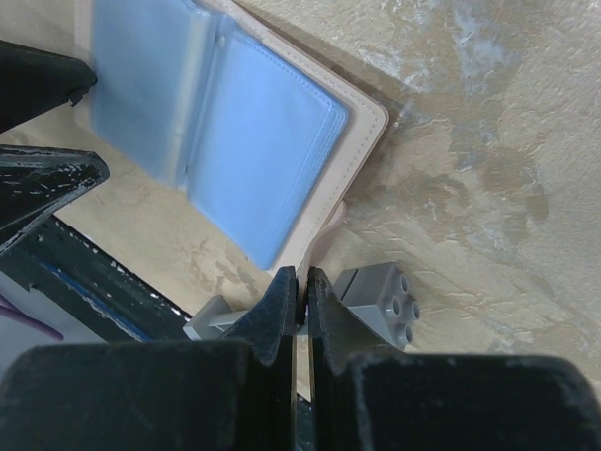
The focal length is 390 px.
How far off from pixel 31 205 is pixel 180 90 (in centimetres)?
7.7

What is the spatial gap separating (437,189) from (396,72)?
48 mm

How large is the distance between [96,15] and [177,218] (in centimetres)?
11.1

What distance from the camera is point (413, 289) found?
18.6cm

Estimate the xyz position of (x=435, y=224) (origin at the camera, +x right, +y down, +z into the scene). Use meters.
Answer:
(0.058, -0.001, 0.165)

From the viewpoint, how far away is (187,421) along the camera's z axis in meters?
0.030

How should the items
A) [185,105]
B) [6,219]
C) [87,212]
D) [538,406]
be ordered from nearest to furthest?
[538,406] < [6,219] < [185,105] < [87,212]

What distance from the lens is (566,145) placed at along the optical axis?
0.129 metres

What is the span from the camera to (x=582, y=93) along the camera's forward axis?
12.0cm

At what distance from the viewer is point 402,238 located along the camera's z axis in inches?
6.90

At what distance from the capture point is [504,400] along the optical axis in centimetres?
3.0

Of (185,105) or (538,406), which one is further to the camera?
(185,105)

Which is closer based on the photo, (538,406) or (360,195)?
(538,406)

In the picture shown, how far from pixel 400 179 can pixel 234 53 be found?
0.277 feet

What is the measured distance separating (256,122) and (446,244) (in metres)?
0.096

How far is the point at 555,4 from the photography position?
0.371 ft

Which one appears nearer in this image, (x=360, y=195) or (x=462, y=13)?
(x=462, y=13)

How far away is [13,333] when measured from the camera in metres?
0.470

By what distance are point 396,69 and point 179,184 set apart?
126mm

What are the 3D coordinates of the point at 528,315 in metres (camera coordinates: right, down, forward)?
(0.100, 0.039, 0.166)

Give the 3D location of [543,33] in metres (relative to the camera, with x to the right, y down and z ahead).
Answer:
(0.075, -0.059, 0.118)

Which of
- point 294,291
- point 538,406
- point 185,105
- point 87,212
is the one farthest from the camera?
point 87,212

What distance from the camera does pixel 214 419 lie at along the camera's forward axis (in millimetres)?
31
